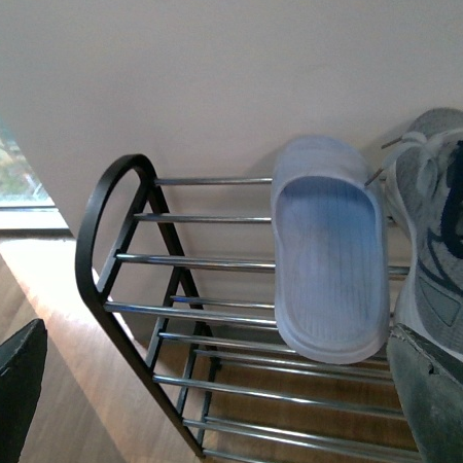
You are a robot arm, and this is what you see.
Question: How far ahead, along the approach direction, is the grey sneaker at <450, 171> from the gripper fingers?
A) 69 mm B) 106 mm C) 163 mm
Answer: C) 163 mm

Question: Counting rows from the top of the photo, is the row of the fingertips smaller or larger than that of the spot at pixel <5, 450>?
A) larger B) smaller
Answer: B) smaller

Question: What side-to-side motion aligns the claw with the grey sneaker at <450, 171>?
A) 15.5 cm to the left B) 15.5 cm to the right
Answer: B) 15.5 cm to the right

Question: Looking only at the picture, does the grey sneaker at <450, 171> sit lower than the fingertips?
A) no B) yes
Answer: A) no

